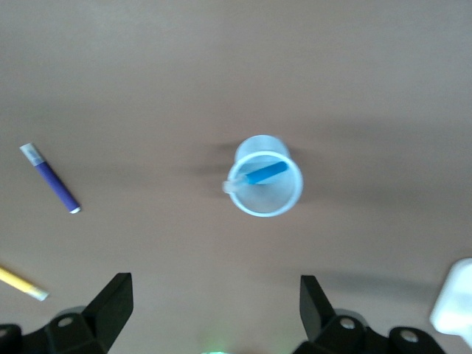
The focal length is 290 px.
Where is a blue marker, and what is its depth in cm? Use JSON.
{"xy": [28, 149], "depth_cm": 44.8}
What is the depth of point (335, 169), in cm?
44.5
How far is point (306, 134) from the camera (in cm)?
42.6
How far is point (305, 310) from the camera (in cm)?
13.7
